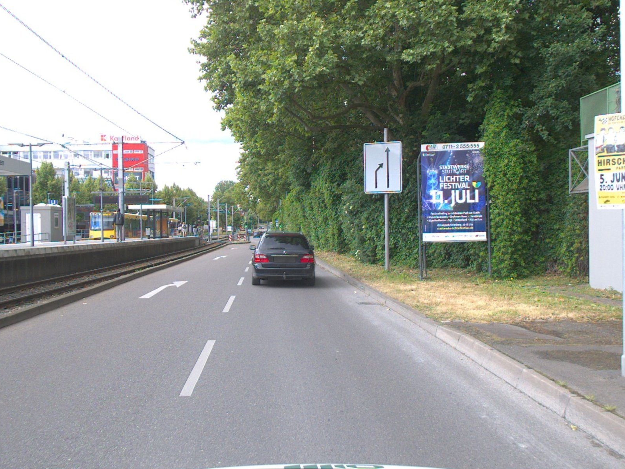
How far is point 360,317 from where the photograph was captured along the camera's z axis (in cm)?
1115

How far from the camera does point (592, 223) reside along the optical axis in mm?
14857

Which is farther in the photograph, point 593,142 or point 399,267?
point 399,267

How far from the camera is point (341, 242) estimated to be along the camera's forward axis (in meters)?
33.3

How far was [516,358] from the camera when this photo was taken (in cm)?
675

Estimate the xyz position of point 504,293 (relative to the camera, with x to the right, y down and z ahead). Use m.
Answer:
(4.09, 1.21, 13.54)

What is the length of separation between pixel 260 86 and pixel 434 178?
629 centimetres

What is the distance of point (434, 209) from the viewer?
58.9 ft

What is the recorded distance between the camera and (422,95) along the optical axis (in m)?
26.3

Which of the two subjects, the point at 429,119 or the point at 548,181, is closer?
the point at 548,181

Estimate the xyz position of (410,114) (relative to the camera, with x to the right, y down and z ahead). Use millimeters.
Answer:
(3782, -4401, 24392)

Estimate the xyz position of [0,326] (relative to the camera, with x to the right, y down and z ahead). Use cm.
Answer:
(-471, 132, 945)

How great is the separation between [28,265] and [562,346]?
19.2 m

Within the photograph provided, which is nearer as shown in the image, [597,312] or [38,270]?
[597,312]

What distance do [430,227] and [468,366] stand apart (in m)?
11.0

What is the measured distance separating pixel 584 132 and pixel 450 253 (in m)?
7.06

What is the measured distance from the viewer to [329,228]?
1385 inches

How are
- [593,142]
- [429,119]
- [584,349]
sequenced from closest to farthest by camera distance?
1. [584,349]
2. [593,142]
3. [429,119]

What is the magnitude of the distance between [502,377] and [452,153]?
11863 millimetres

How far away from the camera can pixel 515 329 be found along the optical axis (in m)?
8.82

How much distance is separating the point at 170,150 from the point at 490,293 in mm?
32142

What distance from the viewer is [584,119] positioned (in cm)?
1617

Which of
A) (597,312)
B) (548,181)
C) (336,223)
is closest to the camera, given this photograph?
(597,312)
